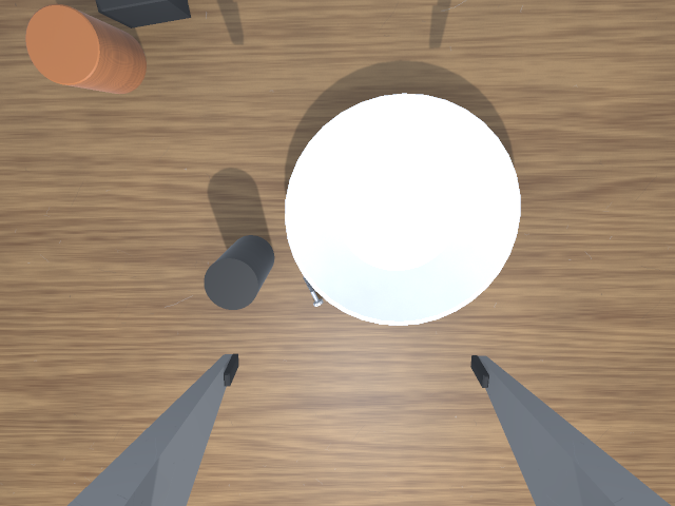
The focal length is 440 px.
Please estimate how far the cylinder at (239, 273) lies from the plate at (402, 209). Measure in cm. No need to be exact. Just the number. 12
Tell me the depth offset from the cylinder at (239, 273) to point (454, 408). Measure in cm. No need to be exact. Just the number. 9
the camera and point (428, 226) less than 70 cm apart? yes
Range to the plate at (402, 209), in cm? No need to be exact. Just the number. 30
